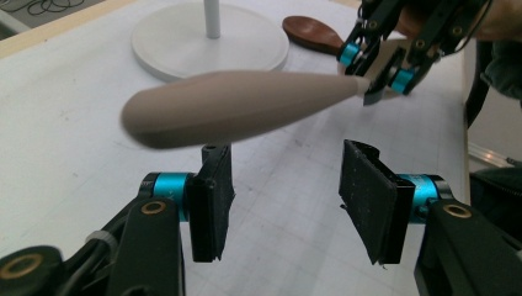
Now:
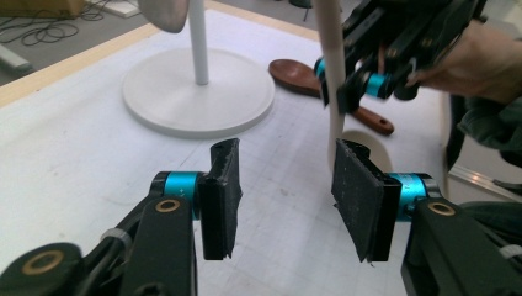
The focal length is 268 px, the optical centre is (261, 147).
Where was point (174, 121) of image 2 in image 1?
[185, 72]
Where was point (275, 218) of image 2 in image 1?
[289, 167]
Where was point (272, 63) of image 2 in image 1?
[286, 19]
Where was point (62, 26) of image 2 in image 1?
out of view
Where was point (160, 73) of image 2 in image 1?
[170, 26]
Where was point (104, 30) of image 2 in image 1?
out of view
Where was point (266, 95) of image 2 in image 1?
[280, 50]
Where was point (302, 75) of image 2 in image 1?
[317, 32]
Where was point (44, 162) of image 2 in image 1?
[55, 107]
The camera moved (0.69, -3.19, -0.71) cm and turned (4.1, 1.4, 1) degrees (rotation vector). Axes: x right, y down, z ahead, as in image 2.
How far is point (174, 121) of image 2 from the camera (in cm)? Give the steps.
In image 1: (185, 72)
Lens distortion: small
Without the rotation = (185, 72) rotated by (-4.1, -1.4, -1) degrees = (178, 93)
Shift in y = 93 - 121 = -28 px
Pixels from centre = 93 - 147 = -54 px
Depth = (focal length * move down - pixels from centre * move ahead) / shift = (268 * (-3.19) - (-54) * (-0.71)) / (-28) = (-854.92 - 38.34) / (-28) = -893.26 / (-28) = 31.9 cm
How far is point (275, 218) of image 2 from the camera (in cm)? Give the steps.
In image 1: (289, 167)
Lens distortion: small
Without the rotation = (289, 167) rotated by (-4.1, -1.4, -1) degrees = (283, 186)
Shift in y = 186 - 218 = -32 px
Pixels from centre = 186 - 147 = 39 px
Depth = (focal length * move down - pixels from centre * move ahead) / shift = (268 * (-3.19) - 39 * (-0.71)) / (-32) = (-854.92 - (-27.69)) / (-32) = -827.23 / (-32) = 25.9 cm
